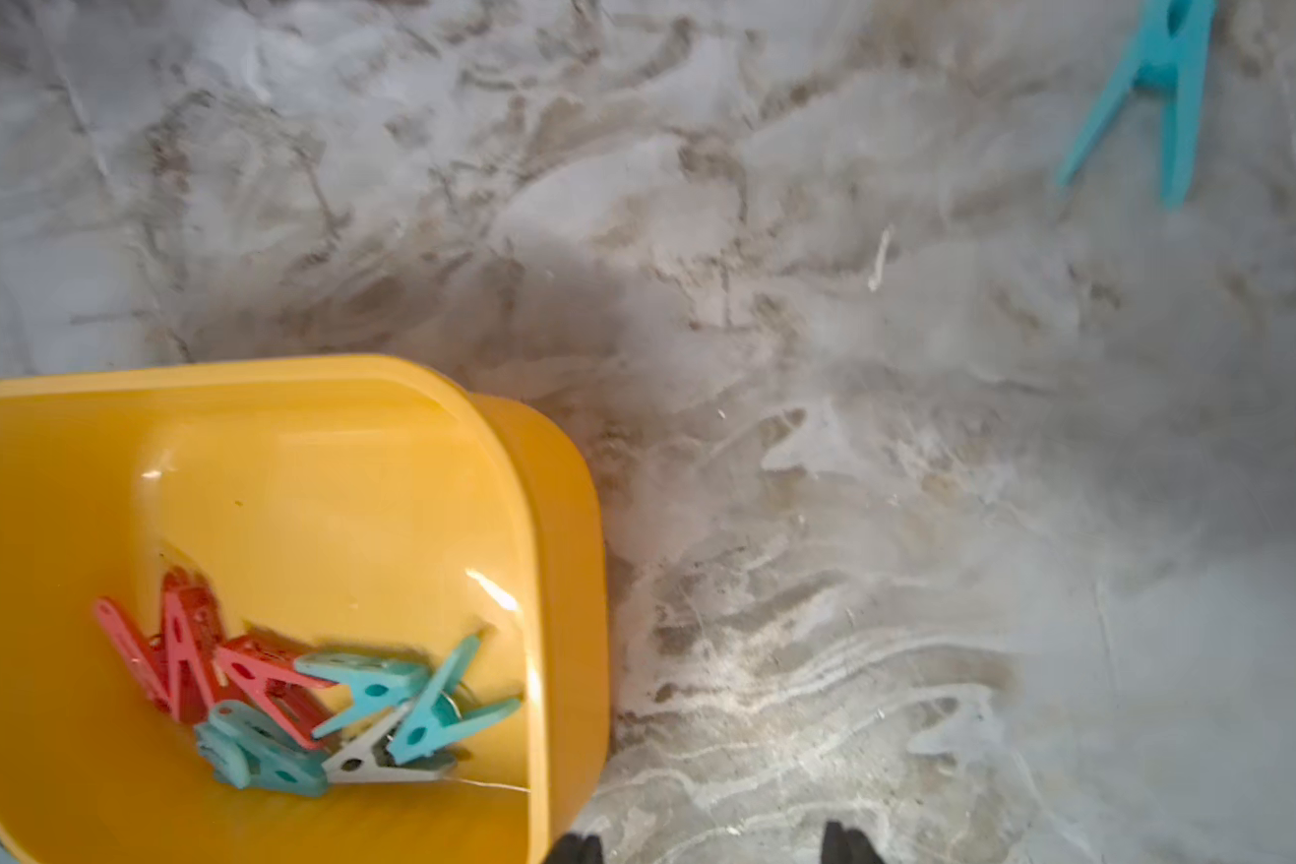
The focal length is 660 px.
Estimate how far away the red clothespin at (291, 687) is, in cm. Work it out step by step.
Physical span ≈ 4.7 cm
Opposite edges: (236, 638), (327, 718)
Apparent span = √((327 − 236)² + (718 − 638)²) = 121 px
Distance = focal length × physical span ÷ apparent span = 660 × 4.7 ÷ 121 = 25.6 cm
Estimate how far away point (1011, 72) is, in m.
0.181
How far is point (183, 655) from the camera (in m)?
0.276
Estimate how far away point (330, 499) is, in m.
0.261
